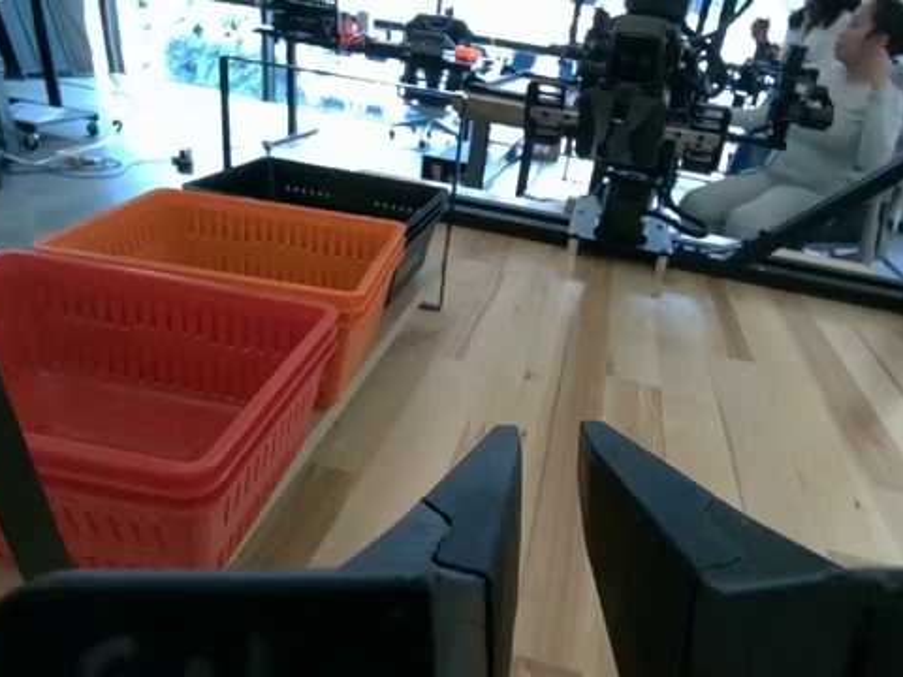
Relative to the end effector, the red basket near (160, 365) falls on the left.
Taken left-right from the claw, the orange basket near (316, 254) is located 12 cm to the left.
Along the tool axis, the red basket near (160, 365) sits beyond the tool tip by 17 cm.
